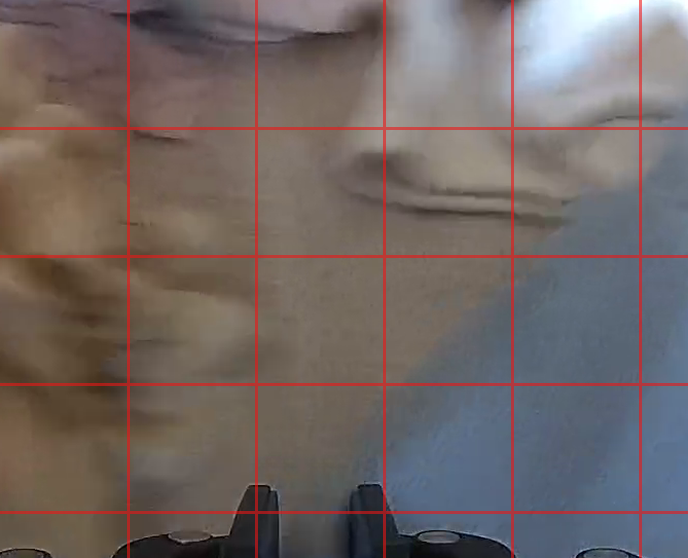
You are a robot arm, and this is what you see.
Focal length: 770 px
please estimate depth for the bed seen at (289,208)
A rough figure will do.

25 centimetres

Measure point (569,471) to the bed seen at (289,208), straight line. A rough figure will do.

12 centimetres

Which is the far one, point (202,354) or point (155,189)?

point (155,189)

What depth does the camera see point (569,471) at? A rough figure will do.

18 centimetres

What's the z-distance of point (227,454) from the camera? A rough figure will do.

19 centimetres

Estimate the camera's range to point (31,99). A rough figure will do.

19 centimetres

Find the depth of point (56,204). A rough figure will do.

15 centimetres

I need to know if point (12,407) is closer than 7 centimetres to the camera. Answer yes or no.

no

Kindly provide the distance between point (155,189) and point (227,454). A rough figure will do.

9 centimetres

